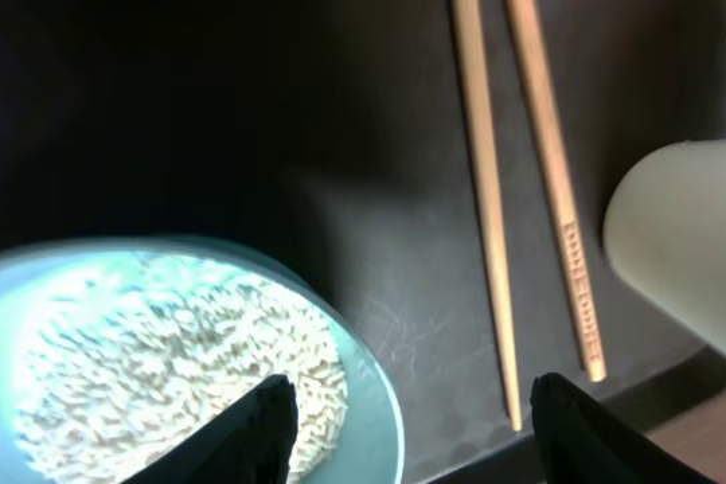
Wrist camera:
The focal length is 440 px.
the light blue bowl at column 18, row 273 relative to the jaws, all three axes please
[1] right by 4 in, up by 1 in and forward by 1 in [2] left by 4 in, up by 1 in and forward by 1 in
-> 2
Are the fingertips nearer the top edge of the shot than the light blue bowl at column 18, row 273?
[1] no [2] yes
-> 1
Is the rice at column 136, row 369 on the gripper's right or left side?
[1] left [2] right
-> 1
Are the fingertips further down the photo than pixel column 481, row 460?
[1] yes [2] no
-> 2
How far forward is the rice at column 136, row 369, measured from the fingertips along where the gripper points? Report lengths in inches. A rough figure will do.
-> 1 in
